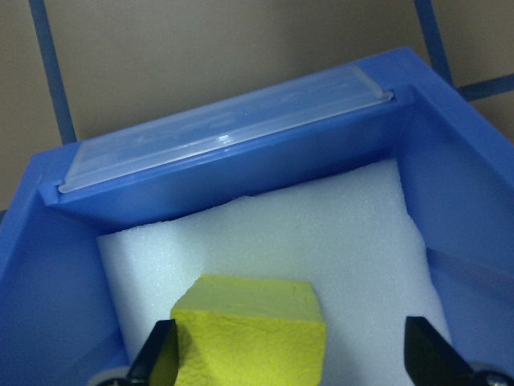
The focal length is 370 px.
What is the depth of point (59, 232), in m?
0.175
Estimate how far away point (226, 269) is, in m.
0.203
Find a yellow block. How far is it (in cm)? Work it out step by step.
Position in the image: (250, 331)
Edge pixels: (178, 330), (325, 330)
Size in pixels = 325 - 178 = 147 px
True size ≈ 5.6 cm
Depth = focal length × true size / size in pixels = 370 × 5.6 / 147 = 14.1 cm
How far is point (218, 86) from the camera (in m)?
0.234
